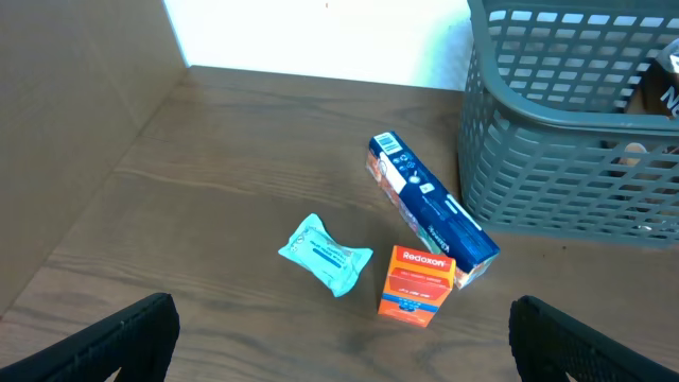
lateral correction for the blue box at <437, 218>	right
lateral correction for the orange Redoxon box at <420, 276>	right
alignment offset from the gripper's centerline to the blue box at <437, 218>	right: 135 mm and down: 177 mm
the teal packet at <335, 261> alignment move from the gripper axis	left: 9 mm and down: 232 mm
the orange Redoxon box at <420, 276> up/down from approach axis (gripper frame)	down: 168 mm
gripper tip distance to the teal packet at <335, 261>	398 mm
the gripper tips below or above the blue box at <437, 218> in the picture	below
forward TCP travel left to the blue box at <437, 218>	351 mm
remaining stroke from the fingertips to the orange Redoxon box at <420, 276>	216 mm
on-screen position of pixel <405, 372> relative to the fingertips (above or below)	below
